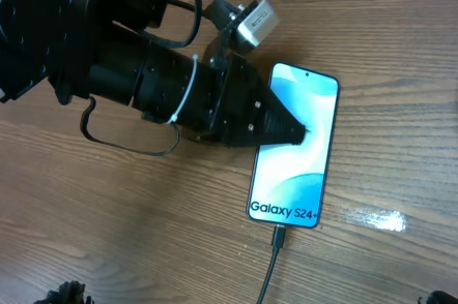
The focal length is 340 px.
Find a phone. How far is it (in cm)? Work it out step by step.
Pixel: (284, 203)
Endpoints: (281, 223), (308, 70)
Span in the image = √((308 − 281)² + (223 − 70)²) = 155 px
Real span ≈ 15.8 cm
Depth = focal length × real span ÷ span in the image = 340 × 15.8 ÷ 155 = 34.7 cm
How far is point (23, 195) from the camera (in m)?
0.559
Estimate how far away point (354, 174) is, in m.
0.339
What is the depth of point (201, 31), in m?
0.440
